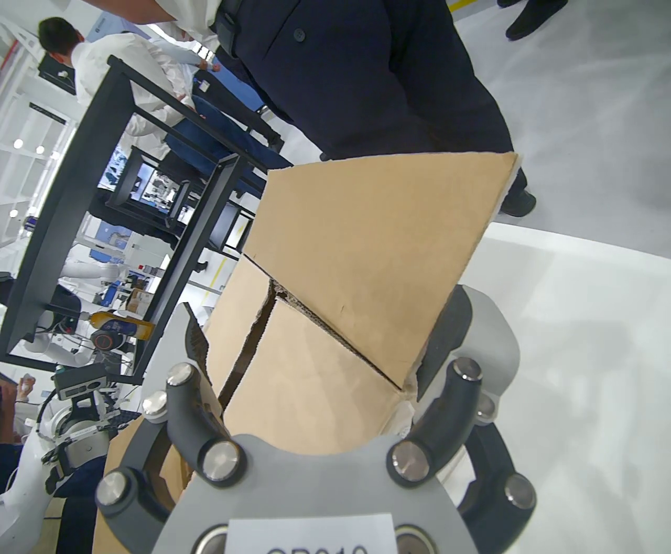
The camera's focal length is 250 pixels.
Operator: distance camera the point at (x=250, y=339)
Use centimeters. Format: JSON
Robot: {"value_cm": 26.4}
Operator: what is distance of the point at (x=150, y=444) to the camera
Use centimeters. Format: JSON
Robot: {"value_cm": 6.9}
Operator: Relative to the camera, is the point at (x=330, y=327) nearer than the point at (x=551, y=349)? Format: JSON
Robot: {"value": true}
